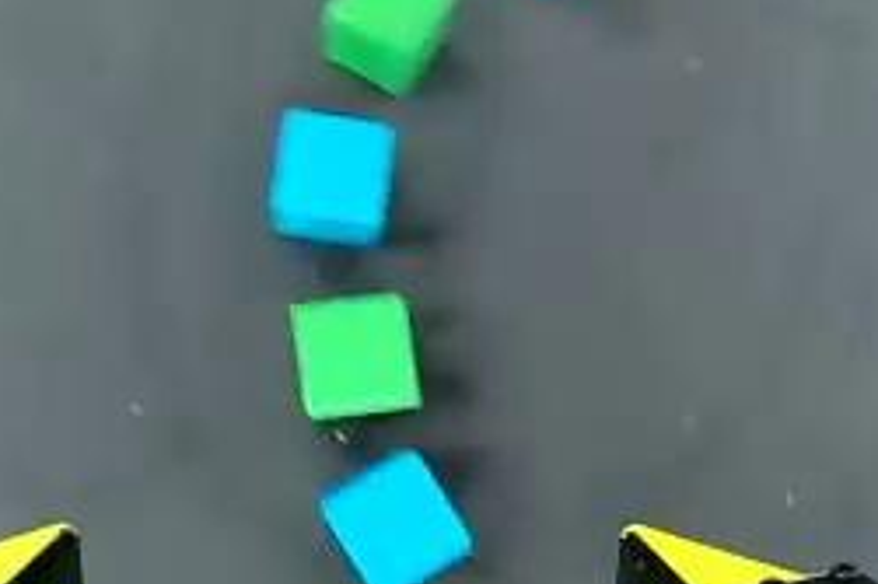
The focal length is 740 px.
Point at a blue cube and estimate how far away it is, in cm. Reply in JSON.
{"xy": [397, 526], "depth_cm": 18.6}
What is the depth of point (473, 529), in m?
0.22
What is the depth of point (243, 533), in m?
0.21
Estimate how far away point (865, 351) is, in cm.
23.9
